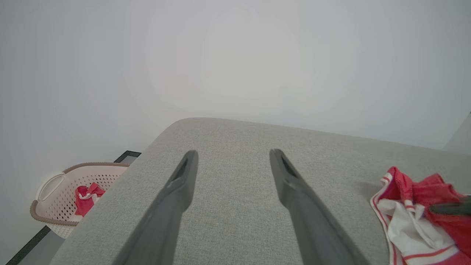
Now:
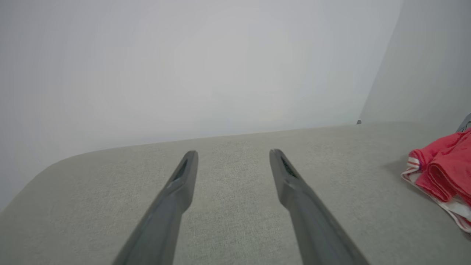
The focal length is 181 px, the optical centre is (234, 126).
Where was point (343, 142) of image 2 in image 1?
[415, 155]
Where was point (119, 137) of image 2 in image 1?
[217, 113]
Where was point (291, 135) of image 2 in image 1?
[365, 138]
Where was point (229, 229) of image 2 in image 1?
[308, 179]
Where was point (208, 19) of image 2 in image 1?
[311, 32]
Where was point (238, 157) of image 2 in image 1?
[316, 142]
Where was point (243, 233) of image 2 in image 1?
[318, 185]
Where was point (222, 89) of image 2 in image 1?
[306, 90]
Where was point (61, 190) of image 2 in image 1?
[194, 133]
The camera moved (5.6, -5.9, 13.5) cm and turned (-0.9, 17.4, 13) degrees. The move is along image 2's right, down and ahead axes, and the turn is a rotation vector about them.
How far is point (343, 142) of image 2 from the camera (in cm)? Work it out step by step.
In image 1: (415, 155)
Lens distortion: too large to triangulate
Estimated depth ≈ 39.8 cm
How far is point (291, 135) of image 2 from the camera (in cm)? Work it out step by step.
In image 1: (365, 138)
Lens distortion: small
Without the rotation = (365, 138) rotated by (0.9, -17.4, -13) degrees = (294, 114)
Parallax in y = 114 − 135 = -21 px
Pixels from centre = 114 − 126 = -12 px
Depth = (focal length × move down − pixels from centre × move ahead) / parallax = (181 × (-5.9) − (-12) × 13.5) / (-21) = (-1067.9 − (-162)) / (-21) = -905.9 / (-21) = 43.1 cm
